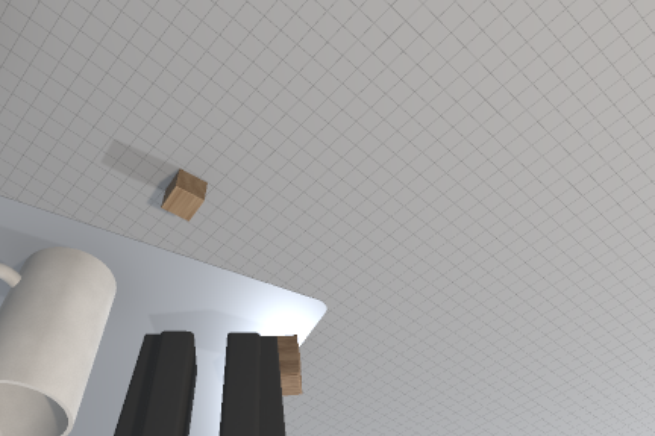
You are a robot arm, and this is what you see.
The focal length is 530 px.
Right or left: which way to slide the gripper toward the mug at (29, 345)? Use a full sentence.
To line up with the mug at (29, 345), the gripper must shift left.
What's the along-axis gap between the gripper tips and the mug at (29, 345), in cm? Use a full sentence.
To be level with the mug at (29, 345), the gripper must still advance 13.1 cm.
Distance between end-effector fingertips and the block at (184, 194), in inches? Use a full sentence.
The separation between the fingertips and the block at (184, 194) measures 8.9 in.
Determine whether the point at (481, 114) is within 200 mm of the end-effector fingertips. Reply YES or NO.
NO
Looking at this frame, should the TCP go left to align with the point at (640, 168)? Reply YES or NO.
NO
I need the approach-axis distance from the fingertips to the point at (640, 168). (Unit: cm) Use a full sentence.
The approach-axis offset between the TCP and the point at (640, 168) is 21.8 cm.
